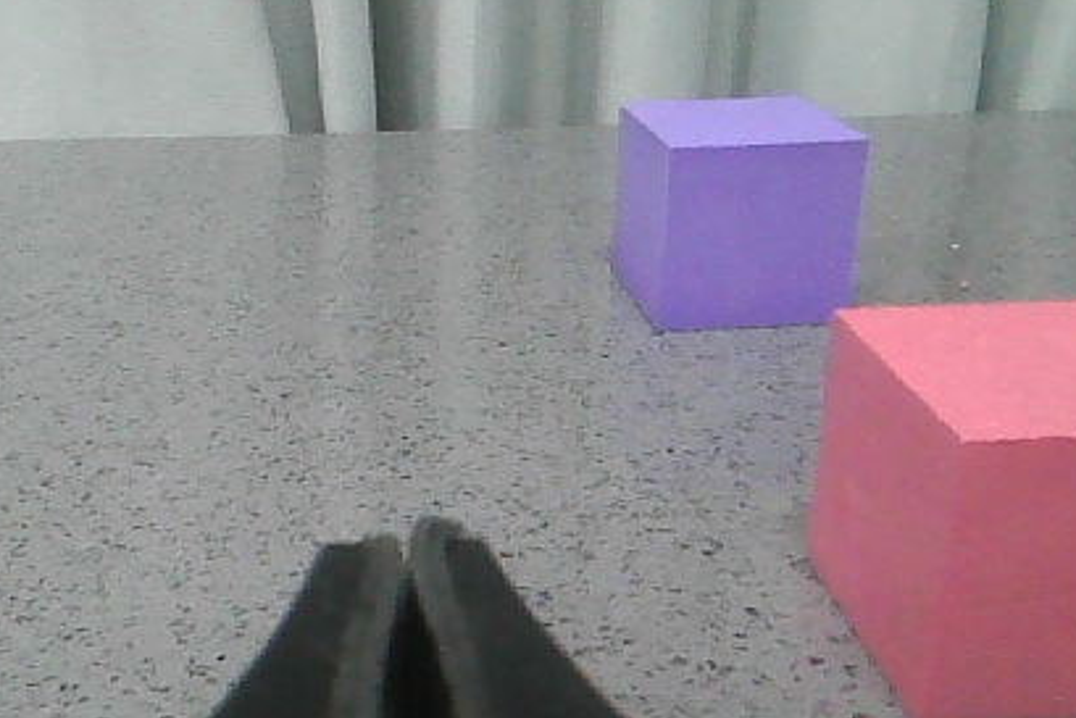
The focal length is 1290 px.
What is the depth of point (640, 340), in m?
0.40
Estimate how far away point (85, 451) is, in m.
0.34
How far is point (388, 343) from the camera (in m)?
0.40
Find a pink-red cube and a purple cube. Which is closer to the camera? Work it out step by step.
Pink-red cube: pixel (1024, 508), depth ≈ 21.5 cm
Purple cube: pixel (740, 188), depth ≈ 38.5 cm
Depths: 21.5 < 38.5
Answer: pink-red cube
